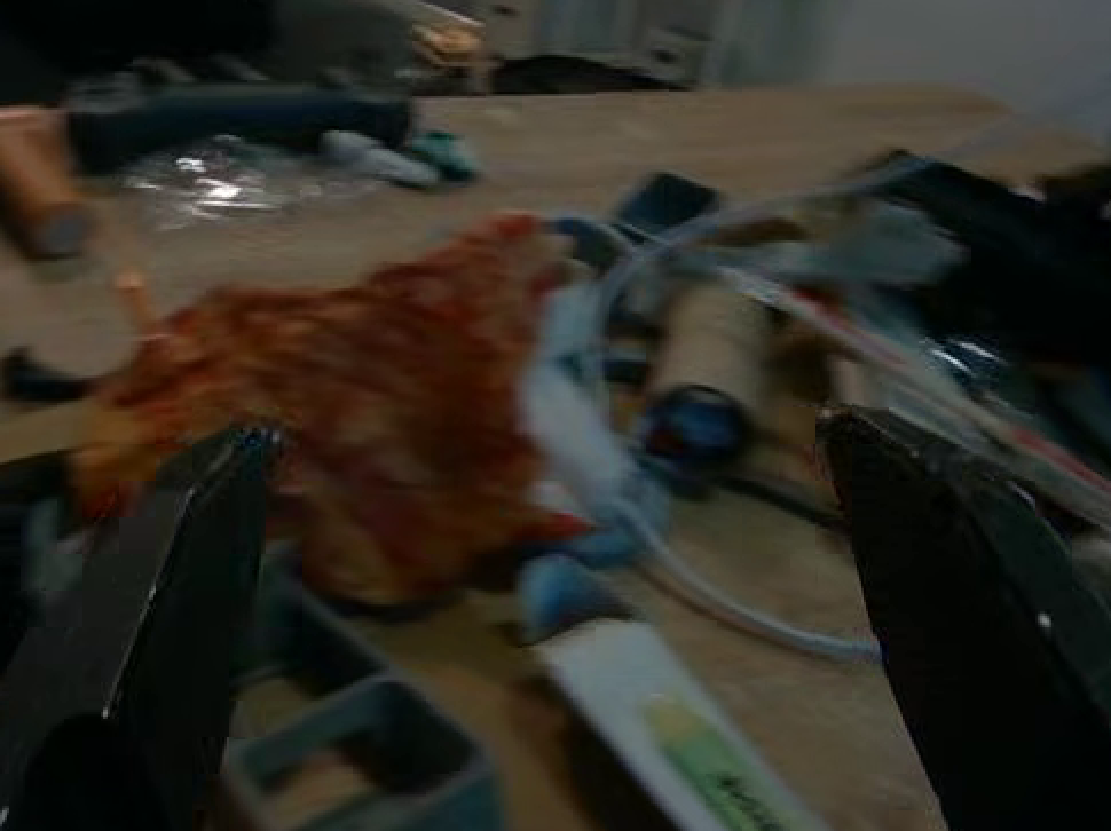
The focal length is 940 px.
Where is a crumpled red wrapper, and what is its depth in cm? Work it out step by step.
Pixel: (360, 413)
Edge pixels: (296, 289), (376, 604)
Span in the image = √((376 − 296)² + (604 − 289)²) = 325 px
Real span ≈ 10.2 cm
Distance from the camera = focal length × real span / span in the image = 940 × 10.2 / 325 = 29.5 cm
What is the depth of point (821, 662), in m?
0.27
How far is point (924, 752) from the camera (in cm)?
8.4
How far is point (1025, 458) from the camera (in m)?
0.32
